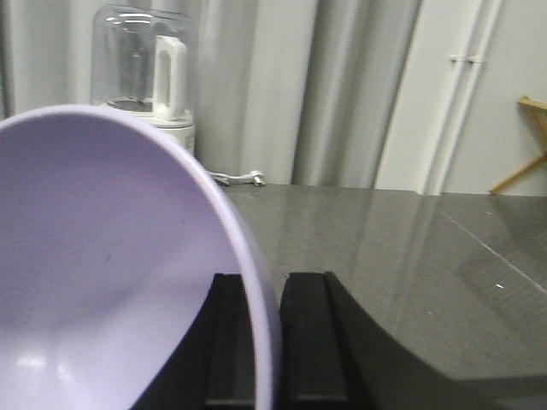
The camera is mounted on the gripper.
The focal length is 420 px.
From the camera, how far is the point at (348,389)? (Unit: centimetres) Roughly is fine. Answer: 7 cm
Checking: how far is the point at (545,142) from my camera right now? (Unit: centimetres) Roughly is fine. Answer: 117 cm
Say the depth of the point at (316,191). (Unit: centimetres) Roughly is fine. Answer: 106 cm
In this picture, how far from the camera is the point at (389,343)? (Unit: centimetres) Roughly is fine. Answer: 8 cm
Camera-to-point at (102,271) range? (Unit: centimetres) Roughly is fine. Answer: 17 cm
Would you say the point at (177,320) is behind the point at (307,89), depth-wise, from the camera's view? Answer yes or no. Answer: no
